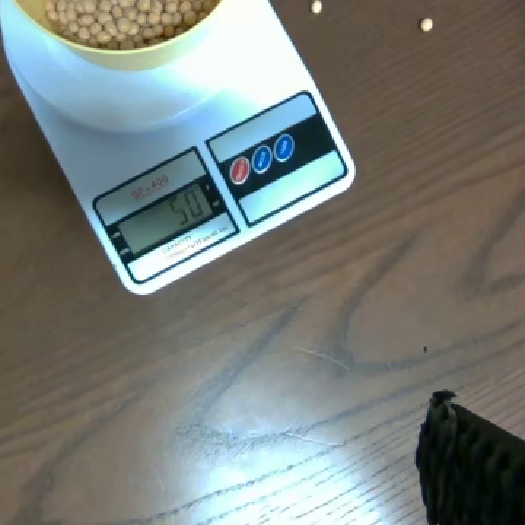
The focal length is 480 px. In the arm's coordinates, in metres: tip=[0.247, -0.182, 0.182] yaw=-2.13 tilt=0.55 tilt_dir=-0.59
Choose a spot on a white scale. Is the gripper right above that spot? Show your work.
White scale: pixel (188, 184)
Spot straight below the gripper: (193, 349)
Error right in the image ≈ -0.004 m
Error up in the image ≈ 0.094 m
Image right, in the arm's axes = (cos(yaw), sin(yaw)) = (cos(-2.13), sin(-2.13)) = (-0.531, -0.848)
Image up, in the arm's axes = (-sin(yaw), cos(yaw)) = (0.848, -0.531)
Move = error right × image right + error up × image up = -0.004 × (-0.531, -0.848) + 0.094 × (0.848, -0.531) = (0.082, -0.047) m
New position = tip + move = (0.247, -0.182) + (0.082, -0.047) = (0.329, -0.229) m
Length of the move = √(0.082² + (-0.047)²) = 0.095 m
Lined up (within 0.02 m)? 0.095 ≥ 0.02, so no
